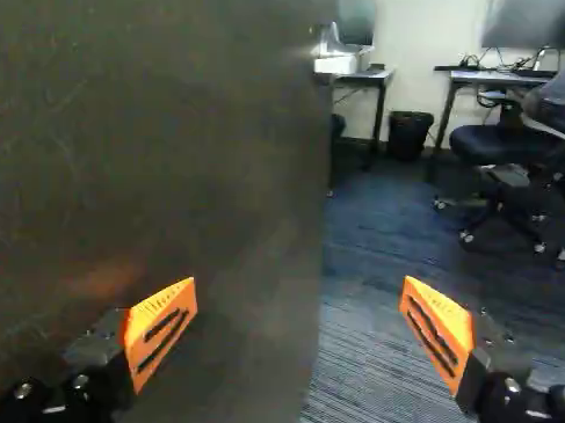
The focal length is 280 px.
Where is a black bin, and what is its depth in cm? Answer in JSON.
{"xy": [410, 125], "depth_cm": 238.8}
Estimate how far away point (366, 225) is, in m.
1.750
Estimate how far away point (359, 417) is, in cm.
87.5
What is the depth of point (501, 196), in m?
1.661
